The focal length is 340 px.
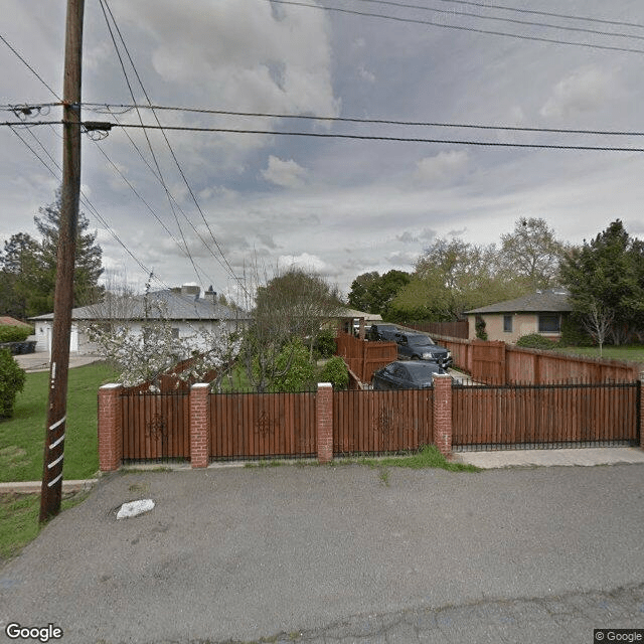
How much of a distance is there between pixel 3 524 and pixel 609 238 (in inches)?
1092

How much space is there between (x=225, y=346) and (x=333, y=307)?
34.0 feet

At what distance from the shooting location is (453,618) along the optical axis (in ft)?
9.53

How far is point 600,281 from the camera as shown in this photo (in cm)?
1811

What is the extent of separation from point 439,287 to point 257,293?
26.1 meters

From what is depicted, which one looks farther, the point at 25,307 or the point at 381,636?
the point at 25,307

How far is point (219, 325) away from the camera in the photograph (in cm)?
909

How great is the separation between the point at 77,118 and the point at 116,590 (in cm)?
587

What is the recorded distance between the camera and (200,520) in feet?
14.6

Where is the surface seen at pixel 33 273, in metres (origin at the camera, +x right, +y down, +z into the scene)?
(-33.19, -5.62, 39.16)

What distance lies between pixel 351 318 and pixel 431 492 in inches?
700

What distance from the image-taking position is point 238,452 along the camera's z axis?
6.25 metres

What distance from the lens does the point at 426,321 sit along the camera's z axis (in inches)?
1535

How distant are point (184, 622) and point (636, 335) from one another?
24970 mm

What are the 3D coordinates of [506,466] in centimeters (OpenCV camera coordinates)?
(321, 251, 592)

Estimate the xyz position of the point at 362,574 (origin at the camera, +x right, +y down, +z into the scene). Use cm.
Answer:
(41, 256, 346)

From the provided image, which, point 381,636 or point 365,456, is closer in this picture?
point 381,636

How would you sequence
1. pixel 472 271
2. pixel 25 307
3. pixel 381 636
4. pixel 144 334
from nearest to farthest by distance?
pixel 381 636
pixel 144 334
pixel 472 271
pixel 25 307

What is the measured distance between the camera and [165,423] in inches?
242

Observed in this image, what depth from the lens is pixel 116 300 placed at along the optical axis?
59.7ft

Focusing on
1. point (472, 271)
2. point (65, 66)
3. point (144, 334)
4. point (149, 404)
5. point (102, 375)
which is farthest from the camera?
point (472, 271)

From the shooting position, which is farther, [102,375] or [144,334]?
[102,375]

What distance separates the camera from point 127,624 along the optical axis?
2920 mm
